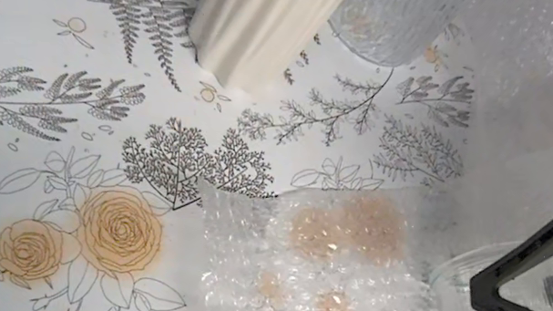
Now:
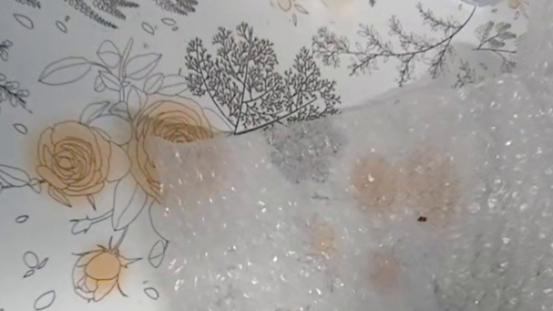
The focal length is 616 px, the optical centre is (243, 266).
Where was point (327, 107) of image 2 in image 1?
[258, 174]
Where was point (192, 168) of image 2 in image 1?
[137, 242]
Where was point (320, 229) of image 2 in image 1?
[263, 279]
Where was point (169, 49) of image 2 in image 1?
[107, 149]
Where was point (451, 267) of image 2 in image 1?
[402, 297]
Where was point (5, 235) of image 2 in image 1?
out of view
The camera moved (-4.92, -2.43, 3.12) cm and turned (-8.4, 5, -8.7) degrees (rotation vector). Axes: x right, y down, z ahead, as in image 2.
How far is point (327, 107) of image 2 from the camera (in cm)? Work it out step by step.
In image 1: (258, 174)
Lens distortion: small, but non-square pixels can throw off triangulation
Depth by eye ≈ 28.9 cm
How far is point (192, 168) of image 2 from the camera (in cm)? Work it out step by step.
In image 1: (137, 242)
Lens distortion: small, but non-square pixels can throw off triangulation
Depth by eye ≈ 24.8 cm
